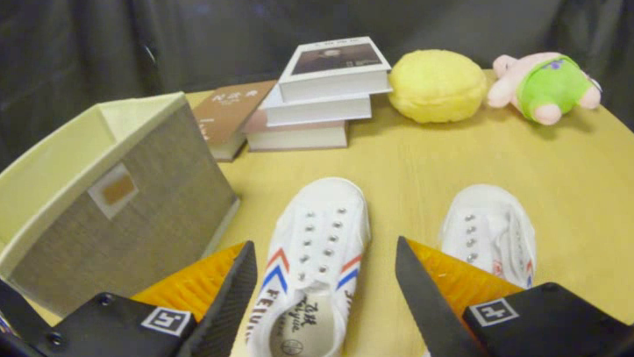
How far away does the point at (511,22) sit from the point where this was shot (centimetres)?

The depth is 55.0cm.

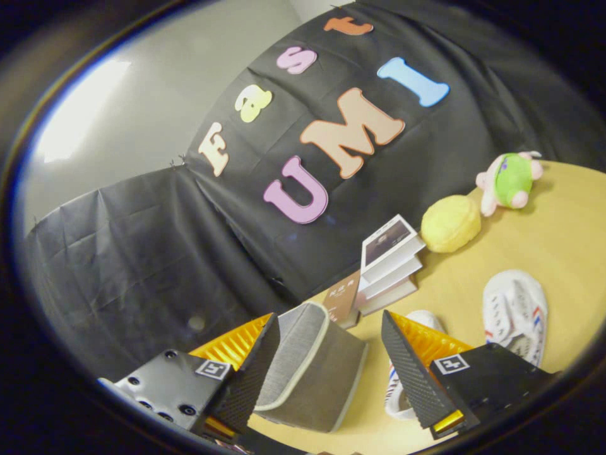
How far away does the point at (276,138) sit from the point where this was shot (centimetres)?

The depth is 95.7cm.

